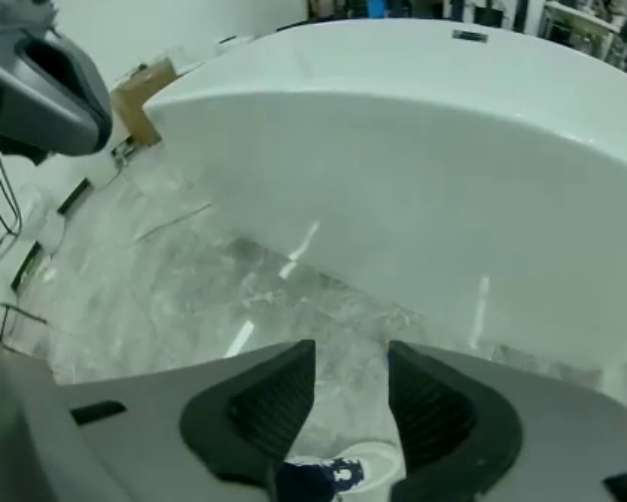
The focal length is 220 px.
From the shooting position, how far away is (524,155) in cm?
12.6

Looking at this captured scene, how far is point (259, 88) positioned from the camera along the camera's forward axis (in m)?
0.24

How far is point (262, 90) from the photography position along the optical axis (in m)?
0.24

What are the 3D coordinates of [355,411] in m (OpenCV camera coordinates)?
(0.092, 0.414, 0.509)

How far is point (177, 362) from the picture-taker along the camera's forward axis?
70.6 centimetres

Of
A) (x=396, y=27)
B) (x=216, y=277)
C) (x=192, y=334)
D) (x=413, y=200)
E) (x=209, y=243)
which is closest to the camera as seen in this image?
(x=413, y=200)

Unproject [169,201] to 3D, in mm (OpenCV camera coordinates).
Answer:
(-825, -261, 1181)

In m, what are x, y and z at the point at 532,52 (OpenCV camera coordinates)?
(0.505, -0.474, 0.258)

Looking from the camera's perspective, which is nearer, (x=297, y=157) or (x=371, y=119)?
(x=371, y=119)

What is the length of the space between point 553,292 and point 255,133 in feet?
1.67

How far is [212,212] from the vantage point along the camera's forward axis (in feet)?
3.36

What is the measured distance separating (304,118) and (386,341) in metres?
0.57

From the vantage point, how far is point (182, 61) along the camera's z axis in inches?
80.01

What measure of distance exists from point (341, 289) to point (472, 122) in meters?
0.60

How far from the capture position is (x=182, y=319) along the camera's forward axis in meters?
0.78

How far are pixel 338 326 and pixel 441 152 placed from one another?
0.55 m

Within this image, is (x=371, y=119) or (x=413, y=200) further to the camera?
(x=413, y=200)

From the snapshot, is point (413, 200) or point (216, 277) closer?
point (413, 200)

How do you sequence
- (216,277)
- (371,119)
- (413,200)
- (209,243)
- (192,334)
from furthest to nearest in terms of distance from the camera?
(209,243), (216,277), (192,334), (413,200), (371,119)

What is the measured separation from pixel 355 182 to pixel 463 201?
13.9 centimetres

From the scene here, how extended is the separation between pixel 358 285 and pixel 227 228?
61.2 cm

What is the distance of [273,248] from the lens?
2.603 feet

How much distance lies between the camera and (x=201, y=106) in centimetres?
32.7
